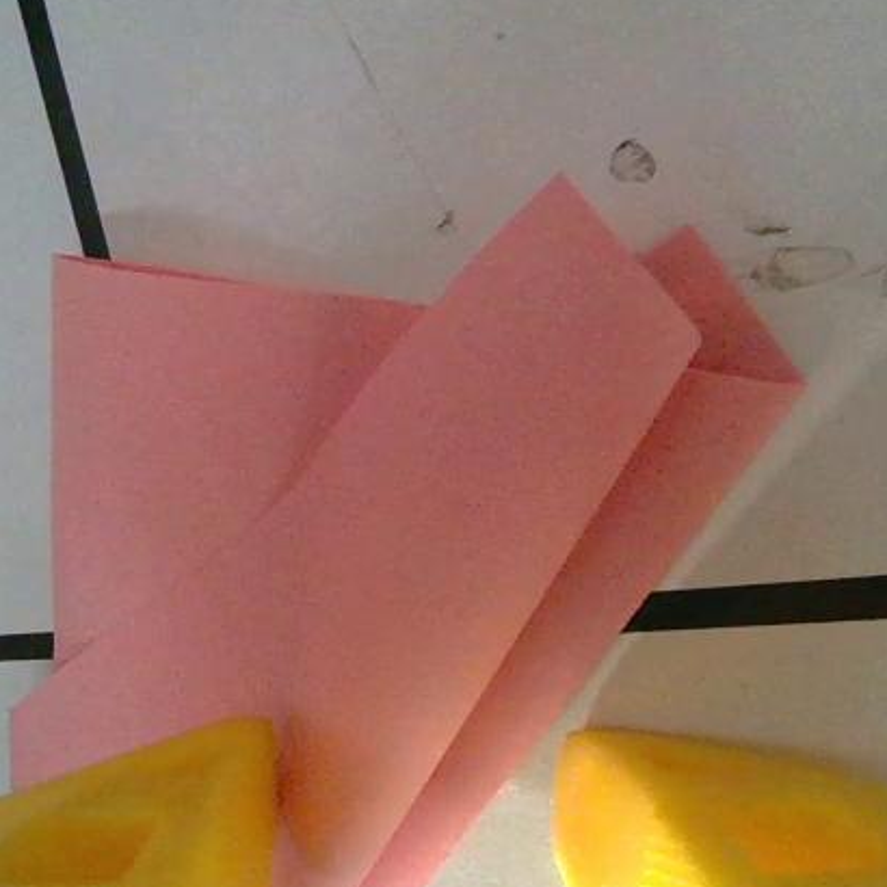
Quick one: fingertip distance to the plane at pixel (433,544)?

About 2.9 cm.

